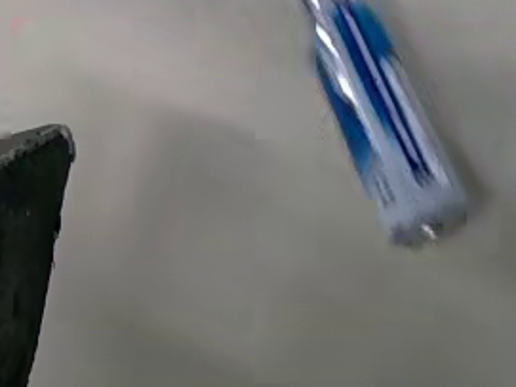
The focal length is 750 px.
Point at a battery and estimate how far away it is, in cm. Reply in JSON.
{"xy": [381, 103], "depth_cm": 12.5}
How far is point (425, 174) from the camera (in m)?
0.12
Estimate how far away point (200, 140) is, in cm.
12.8
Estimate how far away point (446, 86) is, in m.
0.13
